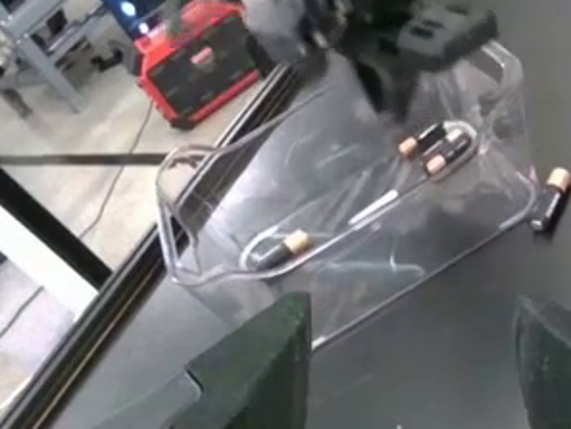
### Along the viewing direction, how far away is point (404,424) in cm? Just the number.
35.3

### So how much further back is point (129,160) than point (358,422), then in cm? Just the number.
200.5

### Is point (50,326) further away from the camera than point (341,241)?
Yes.

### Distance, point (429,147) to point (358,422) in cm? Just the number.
23.2

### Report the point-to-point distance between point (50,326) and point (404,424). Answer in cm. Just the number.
178.7

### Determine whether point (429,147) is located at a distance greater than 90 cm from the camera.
No.

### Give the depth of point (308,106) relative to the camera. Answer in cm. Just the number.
49.0

